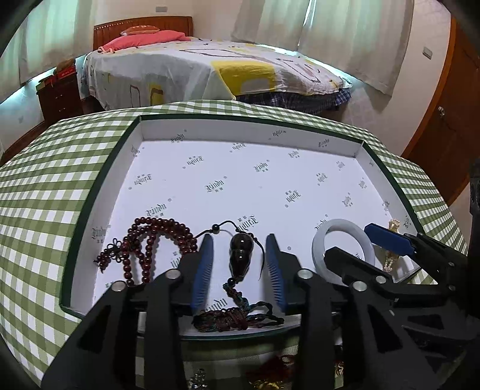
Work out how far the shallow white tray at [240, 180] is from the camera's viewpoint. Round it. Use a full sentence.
The range from the camera to the shallow white tray at [240, 180] is 18 cm.
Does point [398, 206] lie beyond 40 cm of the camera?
No.
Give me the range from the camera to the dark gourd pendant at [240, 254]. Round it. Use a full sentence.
The distance from the camera to the dark gourd pendant at [240, 254] is 12 cm.
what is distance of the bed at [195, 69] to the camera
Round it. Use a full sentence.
The camera depth at the bed at [195, 69] is 33 cm.
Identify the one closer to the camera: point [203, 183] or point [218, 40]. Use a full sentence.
Measured from the camera, the closer of point [203, 183] and point [218, 40] is point [203, 183].
